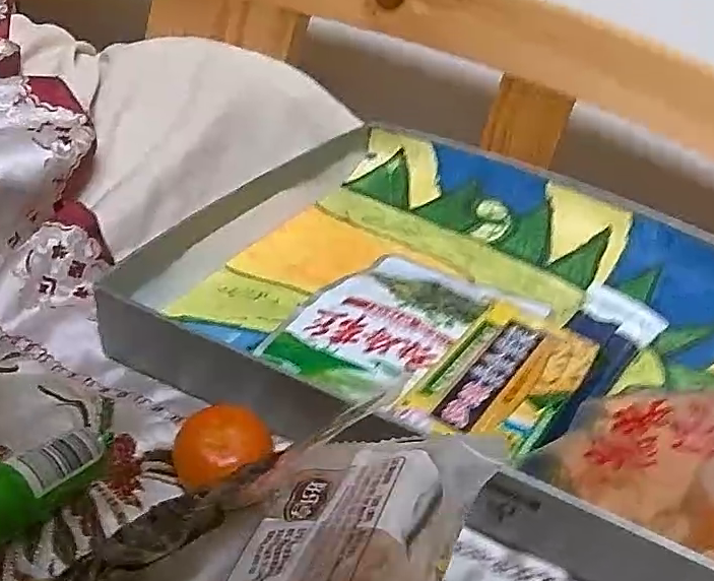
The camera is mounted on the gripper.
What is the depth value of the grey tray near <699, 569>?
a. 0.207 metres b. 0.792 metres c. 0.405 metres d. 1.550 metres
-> a
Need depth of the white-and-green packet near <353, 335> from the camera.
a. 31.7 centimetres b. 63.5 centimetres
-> a
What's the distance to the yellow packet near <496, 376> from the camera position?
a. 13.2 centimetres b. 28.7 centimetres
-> b
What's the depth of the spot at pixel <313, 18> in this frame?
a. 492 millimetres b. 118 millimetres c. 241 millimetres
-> a
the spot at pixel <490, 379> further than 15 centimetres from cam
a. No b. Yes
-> b
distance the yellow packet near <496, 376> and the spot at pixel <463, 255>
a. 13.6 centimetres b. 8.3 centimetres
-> a
